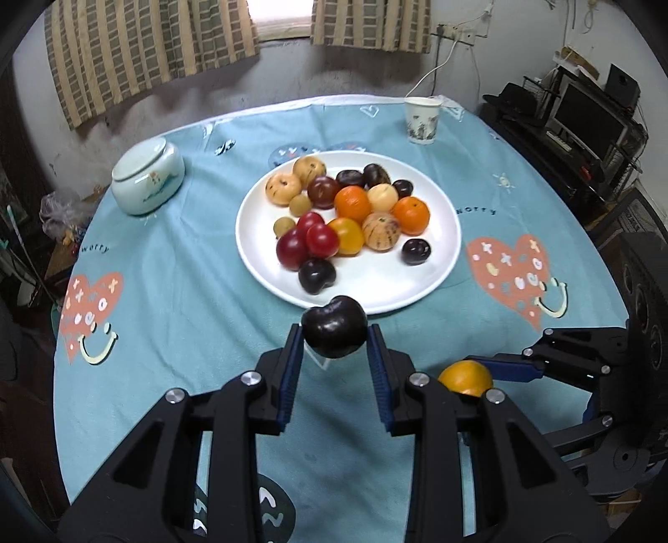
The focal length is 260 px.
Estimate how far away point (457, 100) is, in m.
0.975
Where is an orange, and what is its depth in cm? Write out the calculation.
Pixel: (411, 211)
Endpoints: (403, 198), (422, 232)
Span in pixels = sqrt((422 - 403)^2 + (232 - 198)^2) = 39 px
Physical span ≈ 4.4 cm
Distance = focal length * physical span / span in pixels = 260 * 4.4 / 39 = 29.3 cm
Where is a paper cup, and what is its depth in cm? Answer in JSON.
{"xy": [423, 112], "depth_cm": 37.0}
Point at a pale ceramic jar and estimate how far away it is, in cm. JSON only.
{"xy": [147, 176], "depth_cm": 28.3}
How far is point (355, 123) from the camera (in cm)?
45.4
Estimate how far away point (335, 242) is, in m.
0.232
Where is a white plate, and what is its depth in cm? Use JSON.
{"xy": [374, 277], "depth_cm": 26.0}
